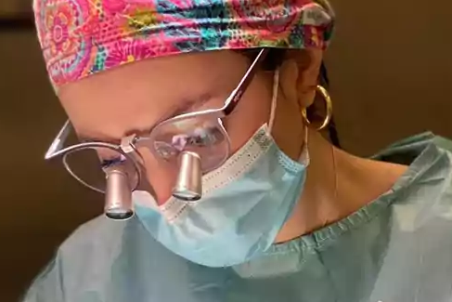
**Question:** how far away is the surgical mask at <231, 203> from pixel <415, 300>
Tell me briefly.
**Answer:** roughly 0.16 m

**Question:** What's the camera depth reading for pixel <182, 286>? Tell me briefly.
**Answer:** 1.86 m from the camera.

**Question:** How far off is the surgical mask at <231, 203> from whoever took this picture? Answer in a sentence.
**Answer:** The surgical mask at <231, 203> sits about 1.74 m away.

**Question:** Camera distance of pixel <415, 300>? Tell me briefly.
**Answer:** Roughly 1.76 m.

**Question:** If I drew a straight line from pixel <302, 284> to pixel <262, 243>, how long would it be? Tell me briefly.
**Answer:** Approximately 0.05 m.

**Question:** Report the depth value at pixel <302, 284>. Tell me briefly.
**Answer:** 1.81 m from the camera.

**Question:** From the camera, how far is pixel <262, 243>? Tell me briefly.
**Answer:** Roughly 1.78 m from the viewpoint.

